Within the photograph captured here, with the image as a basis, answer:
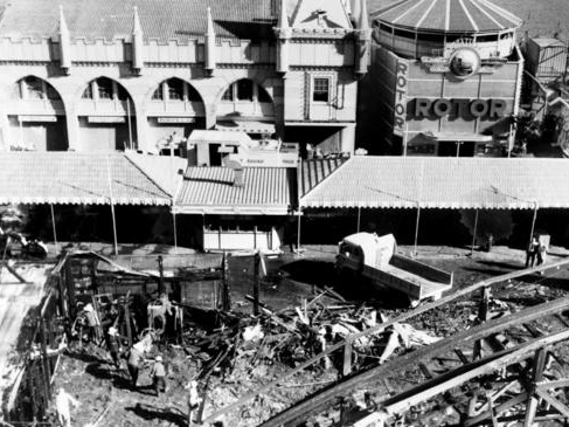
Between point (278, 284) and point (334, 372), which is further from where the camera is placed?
point (278, 284)

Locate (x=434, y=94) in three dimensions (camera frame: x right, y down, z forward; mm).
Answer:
(9654, -7696, 55026)

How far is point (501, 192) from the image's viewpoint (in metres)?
44.4

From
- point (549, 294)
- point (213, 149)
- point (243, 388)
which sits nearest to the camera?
point (243, 388)

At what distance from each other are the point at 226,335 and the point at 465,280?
13434 mm

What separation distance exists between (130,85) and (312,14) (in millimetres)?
12579

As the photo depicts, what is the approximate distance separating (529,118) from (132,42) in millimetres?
27899

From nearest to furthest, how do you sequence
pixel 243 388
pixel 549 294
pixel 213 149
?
1. pixel 243 388
2. pixel 549 294
3. pixel 213 149

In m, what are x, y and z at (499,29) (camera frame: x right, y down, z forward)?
(14.34, -12.24, 56.68)

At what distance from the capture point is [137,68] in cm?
5471

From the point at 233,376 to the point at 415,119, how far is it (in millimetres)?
27232

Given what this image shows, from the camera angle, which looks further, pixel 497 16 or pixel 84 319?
pixel 497 16

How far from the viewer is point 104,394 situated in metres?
32.7

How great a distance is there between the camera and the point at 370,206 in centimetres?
4379

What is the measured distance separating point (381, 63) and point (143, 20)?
53.9 ft

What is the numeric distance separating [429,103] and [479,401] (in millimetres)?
30442

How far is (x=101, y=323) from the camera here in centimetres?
3653

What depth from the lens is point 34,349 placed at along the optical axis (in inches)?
1194

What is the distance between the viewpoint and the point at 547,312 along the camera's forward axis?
16122mm

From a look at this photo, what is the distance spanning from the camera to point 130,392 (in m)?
32.8

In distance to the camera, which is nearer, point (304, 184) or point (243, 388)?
point (243, 388)

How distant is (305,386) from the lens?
109 feet

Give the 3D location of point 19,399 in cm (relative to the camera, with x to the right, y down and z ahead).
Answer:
(-855, 600, 2805)
